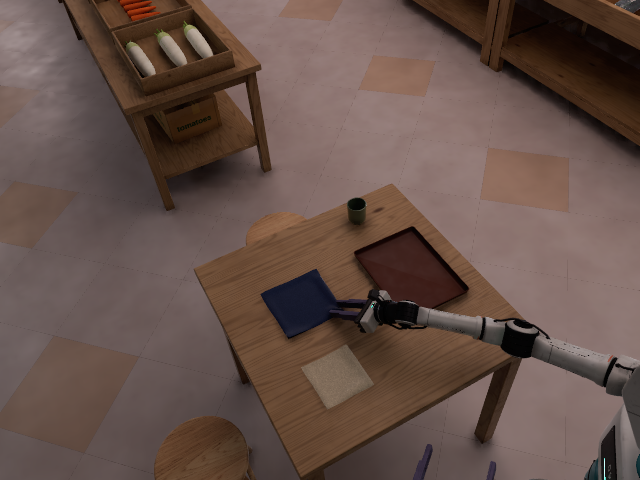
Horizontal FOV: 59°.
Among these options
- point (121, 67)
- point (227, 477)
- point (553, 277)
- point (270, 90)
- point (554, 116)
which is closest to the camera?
point (227, 477)

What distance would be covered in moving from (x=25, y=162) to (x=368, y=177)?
2.140 metres

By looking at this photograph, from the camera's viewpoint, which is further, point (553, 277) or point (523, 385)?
point (553, 277)

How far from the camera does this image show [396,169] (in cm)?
328.2

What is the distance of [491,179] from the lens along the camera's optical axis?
10.416 ft

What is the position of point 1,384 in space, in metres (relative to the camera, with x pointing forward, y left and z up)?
(2.493, 1.396, -0.633)

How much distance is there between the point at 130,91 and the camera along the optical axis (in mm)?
2730

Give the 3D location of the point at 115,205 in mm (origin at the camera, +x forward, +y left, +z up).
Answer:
(3229, 1161, 196)

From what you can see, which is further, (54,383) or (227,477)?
(54,383)

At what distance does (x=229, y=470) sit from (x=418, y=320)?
0.748 meters

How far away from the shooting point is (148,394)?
95.06 inches

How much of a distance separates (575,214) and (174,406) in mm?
2183

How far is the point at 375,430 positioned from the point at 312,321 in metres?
0.388

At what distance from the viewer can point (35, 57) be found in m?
4.442

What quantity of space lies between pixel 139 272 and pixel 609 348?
87.18 inches

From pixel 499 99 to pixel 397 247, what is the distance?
218.1 centimetres

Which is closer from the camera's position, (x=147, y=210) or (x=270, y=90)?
(x=147, y=210)

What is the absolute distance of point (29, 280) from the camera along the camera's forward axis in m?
2.890

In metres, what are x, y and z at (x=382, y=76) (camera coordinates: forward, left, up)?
(3.947, -0.434, 1.135)

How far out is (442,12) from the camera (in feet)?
13.651

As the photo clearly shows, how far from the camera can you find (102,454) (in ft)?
7.382

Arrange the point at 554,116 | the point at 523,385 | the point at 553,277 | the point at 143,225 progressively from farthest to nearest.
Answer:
the point at 554,116
the point at 143,225
the point at 553,277
the point at 523,385

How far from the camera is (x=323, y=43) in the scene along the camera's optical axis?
4.303 meters
